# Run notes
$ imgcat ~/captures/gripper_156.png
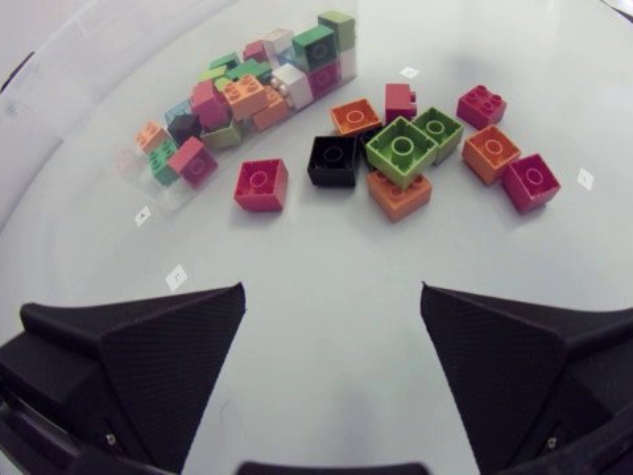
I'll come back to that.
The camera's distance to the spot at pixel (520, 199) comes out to 6.6in.
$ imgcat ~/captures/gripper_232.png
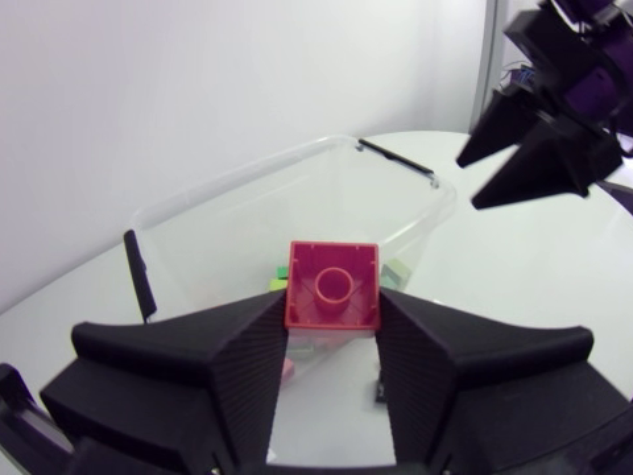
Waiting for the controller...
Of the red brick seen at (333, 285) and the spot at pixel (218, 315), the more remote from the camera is the red brick seen at (333, 285).
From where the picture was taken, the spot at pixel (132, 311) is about 14.9in away.
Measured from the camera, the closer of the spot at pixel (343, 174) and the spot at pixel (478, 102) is the spot at pixel (343, 174).
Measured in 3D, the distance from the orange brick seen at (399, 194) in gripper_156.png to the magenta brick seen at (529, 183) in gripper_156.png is 3.7in.
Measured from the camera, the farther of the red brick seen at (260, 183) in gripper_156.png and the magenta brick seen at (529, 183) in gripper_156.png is the red brick.
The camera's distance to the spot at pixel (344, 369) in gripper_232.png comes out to 12.5in.
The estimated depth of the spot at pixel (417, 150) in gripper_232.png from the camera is 28.7in.
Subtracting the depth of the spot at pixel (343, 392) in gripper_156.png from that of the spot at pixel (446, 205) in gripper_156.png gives 1.3in.
